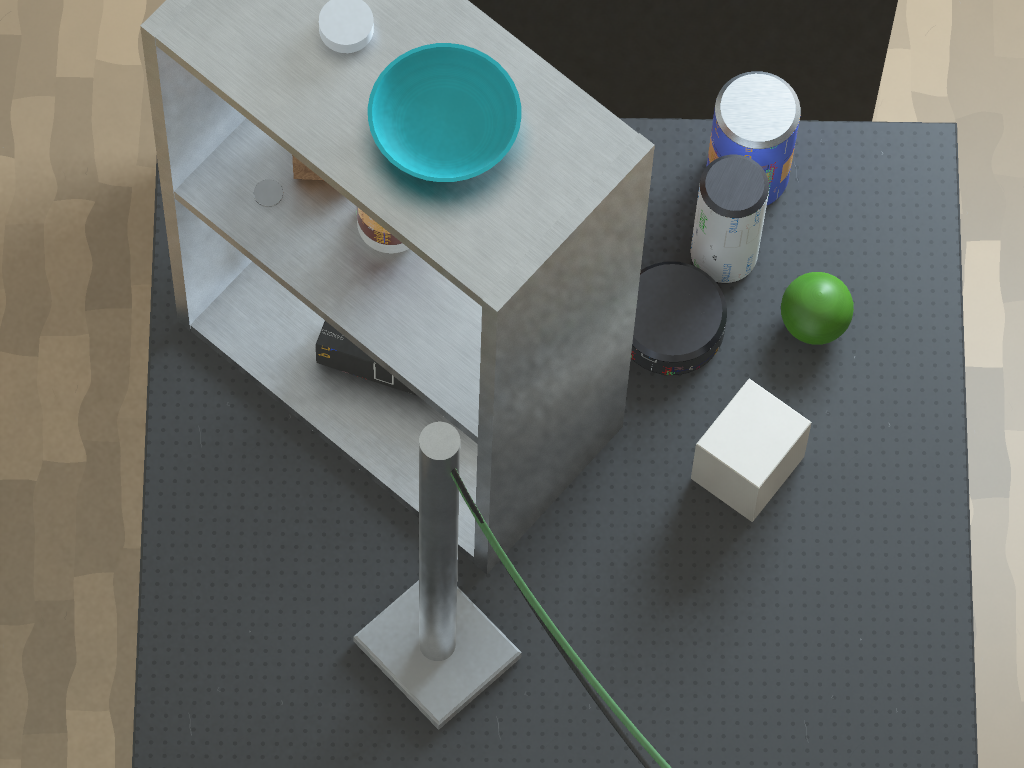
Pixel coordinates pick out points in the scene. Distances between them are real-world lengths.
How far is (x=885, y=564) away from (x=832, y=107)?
1.036 m

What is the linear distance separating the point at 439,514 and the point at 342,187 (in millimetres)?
254

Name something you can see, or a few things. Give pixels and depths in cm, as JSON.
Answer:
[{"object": "can", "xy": [677, 318], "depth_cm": 351.3}, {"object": "coin", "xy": [268, 193], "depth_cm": 329.3}]

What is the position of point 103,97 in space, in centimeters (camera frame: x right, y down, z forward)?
(-41.5, -29.1, 460.2)

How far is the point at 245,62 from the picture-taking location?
3056mm

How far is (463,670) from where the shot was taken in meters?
3.423

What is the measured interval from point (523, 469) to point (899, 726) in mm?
357

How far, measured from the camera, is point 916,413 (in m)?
3.525

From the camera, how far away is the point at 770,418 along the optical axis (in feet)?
11.289

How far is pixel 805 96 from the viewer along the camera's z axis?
14.455ft

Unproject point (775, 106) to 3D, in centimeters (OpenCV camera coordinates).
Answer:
(20.3, -21.4, 348.7)

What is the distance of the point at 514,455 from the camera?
3290mm

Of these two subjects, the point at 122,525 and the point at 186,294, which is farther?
the point at 122,525

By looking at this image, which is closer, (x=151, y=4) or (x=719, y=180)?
(x=719, y=180)

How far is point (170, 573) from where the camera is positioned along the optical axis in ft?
11.364

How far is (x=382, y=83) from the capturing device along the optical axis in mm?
3029

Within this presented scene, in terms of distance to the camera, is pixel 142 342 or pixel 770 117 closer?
pixel 770 117

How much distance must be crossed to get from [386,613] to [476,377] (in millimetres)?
274
